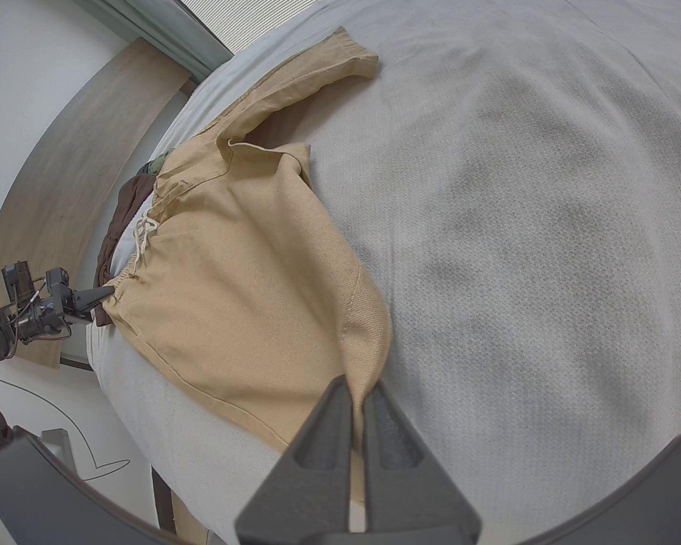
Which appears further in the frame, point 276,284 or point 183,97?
point 183,97

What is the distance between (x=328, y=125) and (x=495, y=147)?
0.151m

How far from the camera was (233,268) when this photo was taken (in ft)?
0.602

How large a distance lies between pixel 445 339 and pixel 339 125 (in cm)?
19.1

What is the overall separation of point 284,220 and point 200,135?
43.3 cm

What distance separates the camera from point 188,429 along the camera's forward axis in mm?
179

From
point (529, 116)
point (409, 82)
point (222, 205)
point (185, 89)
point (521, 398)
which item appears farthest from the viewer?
point (185, 89)

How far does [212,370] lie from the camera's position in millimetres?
154

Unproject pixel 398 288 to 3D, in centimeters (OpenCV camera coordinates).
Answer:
(3.0, 0.8, 12.0)

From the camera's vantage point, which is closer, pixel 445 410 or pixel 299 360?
pixel 445 410

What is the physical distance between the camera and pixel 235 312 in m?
0.169

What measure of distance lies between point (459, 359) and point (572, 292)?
58 millimetres

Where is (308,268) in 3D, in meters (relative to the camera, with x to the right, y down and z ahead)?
(-0.018, -0.002, 0.132)

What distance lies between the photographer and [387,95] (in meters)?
0.169

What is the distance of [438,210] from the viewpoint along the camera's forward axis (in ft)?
0.387

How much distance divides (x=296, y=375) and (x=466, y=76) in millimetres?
235

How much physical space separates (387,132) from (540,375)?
17.5 cm

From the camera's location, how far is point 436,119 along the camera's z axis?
13.4 centimetres

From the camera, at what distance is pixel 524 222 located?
9.2 centimetres

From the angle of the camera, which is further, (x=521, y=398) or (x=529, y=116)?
(x=529, y=116)

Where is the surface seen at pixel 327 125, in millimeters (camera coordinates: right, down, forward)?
(-13, -136, 198)

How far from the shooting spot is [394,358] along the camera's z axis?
0.111m

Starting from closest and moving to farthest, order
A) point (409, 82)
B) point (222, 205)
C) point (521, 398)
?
point (521, 398) → point (409, 82) → point (222, 205)
